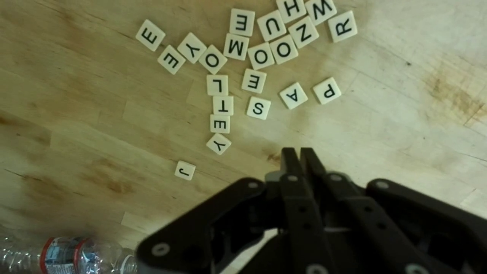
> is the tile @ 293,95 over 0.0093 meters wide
Yes
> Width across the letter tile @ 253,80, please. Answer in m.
0.019
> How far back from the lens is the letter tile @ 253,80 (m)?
0.242
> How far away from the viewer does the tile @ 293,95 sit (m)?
0.246
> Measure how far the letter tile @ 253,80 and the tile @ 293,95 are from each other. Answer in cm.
3.7
